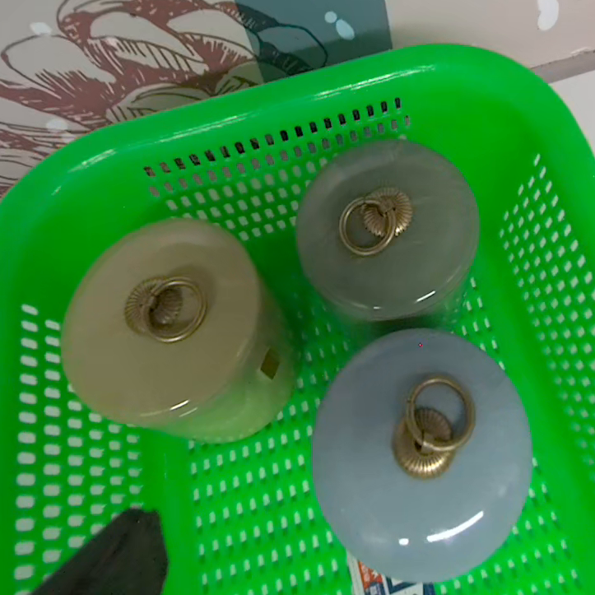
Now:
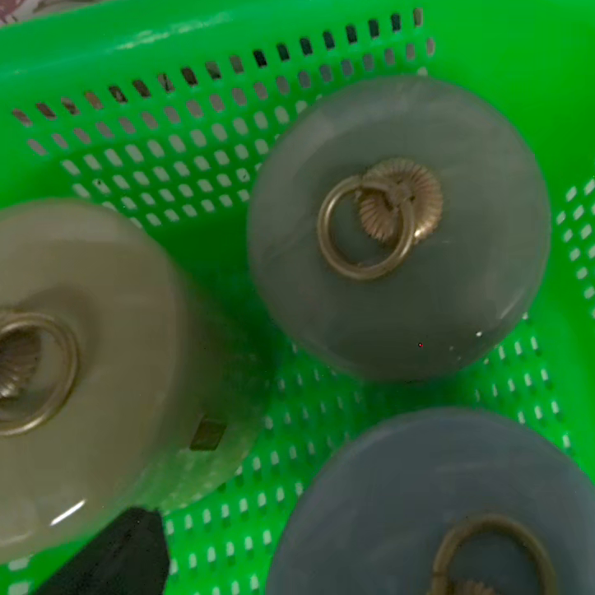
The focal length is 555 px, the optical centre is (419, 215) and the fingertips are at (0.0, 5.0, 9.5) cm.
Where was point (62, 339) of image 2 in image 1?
[196, 292]
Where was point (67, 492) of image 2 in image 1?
[203, 376]
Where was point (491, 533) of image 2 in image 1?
[438, 384]
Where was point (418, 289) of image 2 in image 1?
[398, 261]
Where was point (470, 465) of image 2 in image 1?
[427, 352]
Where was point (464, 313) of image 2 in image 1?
[426, 276]
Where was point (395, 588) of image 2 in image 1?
[387, 413]
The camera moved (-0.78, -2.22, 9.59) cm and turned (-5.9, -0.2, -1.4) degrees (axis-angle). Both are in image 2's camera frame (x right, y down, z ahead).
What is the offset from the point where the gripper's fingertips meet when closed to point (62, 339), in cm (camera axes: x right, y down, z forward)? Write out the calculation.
In image 1: (196, 292)
Lens distortion: small
Corrected for the turn = (196, 292) rotated by (5.9, 0.2, 1.4) degrees = (199, 229)
Disparity in x = 199 − 62 = 137 px
Pixels from centre = 199 − 419 = -220 px
Depth = (focal length × move right − pixels from centre × move ahead) ÷ disparity = (555 × (-0.78) − (-220) × 9.59) ÷ 137 = (-432.9 − (-2109.8)) ÷ 137 = 1676.9 ÷ 137 = 12.2 cm
Right of the camera = (x − centre x) × depth ÷ focal length = (62 − 419) × 12.2 ÷ 555 = -7.8 cm
Down from the camera = (y − centre y) × depth ÷ focal length = (339 − 215) × 12.2 ÷ 555 = 2.7 cm
From the fingertips = (right, down, depth) − fingertips = (-7.8, 2.7, 12.2) − (0.0, 5.0, 9.5) = (-7.8, -2.3, 2.7) cm
Between the fingers? no
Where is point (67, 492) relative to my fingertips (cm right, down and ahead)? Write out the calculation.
In image 1: (203, 376)
Lens distortion: small
Corrected for the turn = (203, 376) rotated by (5.9, 0.2, 1.4) degrees = (207, 310)
Disparity in y = 310 − 492 = -182 px
Pixels from centre = 310 − 215 = 95 px
Depth = (focal length × move down − pixels from centre × move ahead) ÷ disparity = (555 × (-2.22) − 95 × 9.59) ÷ (-182) = (-1232.1 − 911.05) ÷ (-182) = -2143.15 ÷ (-182) = 11.8 cm
Right of the camera ≈ -7.5 cm
Down from the camera ≈ 5.5 cm
From the fingertips = (right, down, depth) − fingertips = (-7.5, 5.5, 11.8) − (0.0, 5.0, 9.5) = (-7.5, 0.5, 2.3) cm
Between the fingers? no
